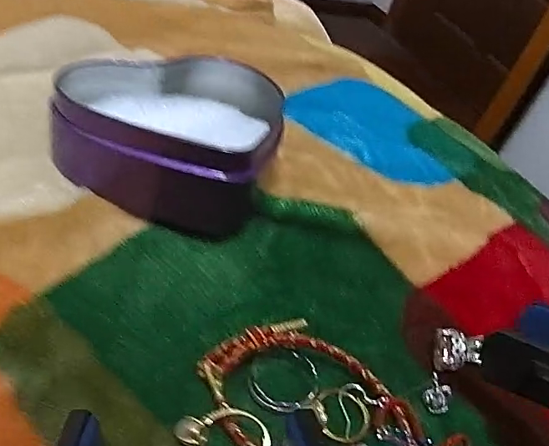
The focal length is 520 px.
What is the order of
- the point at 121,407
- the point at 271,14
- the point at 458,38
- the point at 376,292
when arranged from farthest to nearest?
the point at 458,38 > the point at 271,14 > the point at 376,292 > the point at 121,407

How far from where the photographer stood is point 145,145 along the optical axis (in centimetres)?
17.4

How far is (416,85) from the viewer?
1.839 metres

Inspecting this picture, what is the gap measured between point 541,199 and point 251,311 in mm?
268

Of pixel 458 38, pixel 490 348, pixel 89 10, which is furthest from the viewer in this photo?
pixel 458 38

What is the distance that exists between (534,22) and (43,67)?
182.3 cm

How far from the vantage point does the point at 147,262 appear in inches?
6.87

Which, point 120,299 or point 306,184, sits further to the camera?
point 306,184

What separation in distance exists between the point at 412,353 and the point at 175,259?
0.092 m

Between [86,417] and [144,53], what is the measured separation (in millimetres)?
233

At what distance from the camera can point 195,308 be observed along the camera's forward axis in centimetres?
16.5

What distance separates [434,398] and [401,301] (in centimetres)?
4.3

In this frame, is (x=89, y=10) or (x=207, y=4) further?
(x=207, y=4)

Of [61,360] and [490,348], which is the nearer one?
[61,360]

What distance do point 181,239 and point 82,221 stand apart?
3.7cm

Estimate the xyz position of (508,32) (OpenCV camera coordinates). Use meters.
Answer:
(0.879, -0.722, 1.678)

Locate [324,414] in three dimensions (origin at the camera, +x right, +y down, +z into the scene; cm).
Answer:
(1.6, 5.6, 14.5)

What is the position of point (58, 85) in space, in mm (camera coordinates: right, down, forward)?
(-85, -58, 191)

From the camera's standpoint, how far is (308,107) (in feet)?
0.950

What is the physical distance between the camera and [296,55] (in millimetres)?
323

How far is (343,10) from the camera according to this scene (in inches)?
82.45

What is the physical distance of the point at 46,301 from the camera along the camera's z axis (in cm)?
14.8

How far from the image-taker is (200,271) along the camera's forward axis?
178mm
